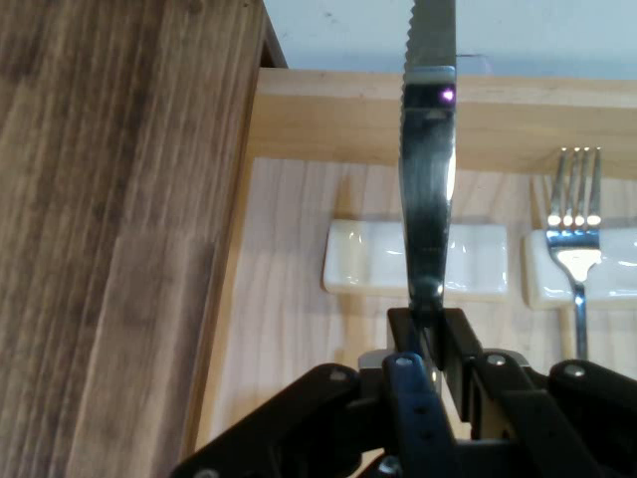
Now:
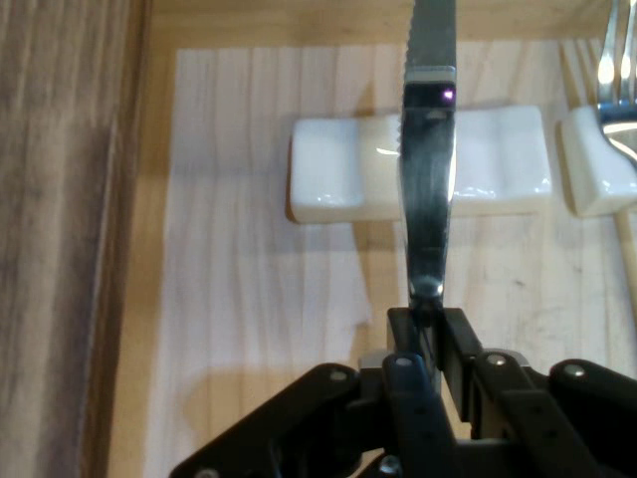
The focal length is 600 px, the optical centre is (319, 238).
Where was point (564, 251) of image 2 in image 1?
[518, 332]
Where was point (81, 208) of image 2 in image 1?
[194, 291]
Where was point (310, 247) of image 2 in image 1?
[335, 311]
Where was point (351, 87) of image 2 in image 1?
[376, 195]
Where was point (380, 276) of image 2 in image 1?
[383, 336]
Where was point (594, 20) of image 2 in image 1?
[554, 166]
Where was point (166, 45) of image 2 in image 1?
[247, 154]
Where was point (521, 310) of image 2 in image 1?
hidden
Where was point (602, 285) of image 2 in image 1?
[543, 360]
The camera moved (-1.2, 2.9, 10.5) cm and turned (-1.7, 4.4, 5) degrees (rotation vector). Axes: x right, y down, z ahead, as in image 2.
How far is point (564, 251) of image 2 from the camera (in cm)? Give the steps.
In image 1: (518, 332)
Lens distortion: small
With the camera's turn undone = (518, 332) rotated by (1.7, -4.4, -5) degrees = (474, 297)
Parallax in x = 474 - 564 = -90 px
Pixels from centre = 474 - 319 = 155 px
Depth = (focal length * move right - pixels from centre * move ahead) / parallax = (600 * (-1.2) - 155 * 10.5) / (-90) = (-720 - 1627.5) / (-90) = -2347.5 / (-90) = 26.1 cm
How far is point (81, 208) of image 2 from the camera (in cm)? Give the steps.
In image 1: (194, 291)
Lens distortion: small
With the camera's turn undone = (194, 291) rotated by (1.7, -4.4, -5) degrees = (150, 287)
Parallax in y = 287 - 208 = 79 px
Pixels from centre = 287 - 238 = 49 px
Depth = (focal length * move down - pixels from centre * move ahead) / parallax = (600 * 2.9 - 49 * 10.5) / 79 = (1740 - 514.5) / 79 = 1225.5 / 79 = 15.5 cm
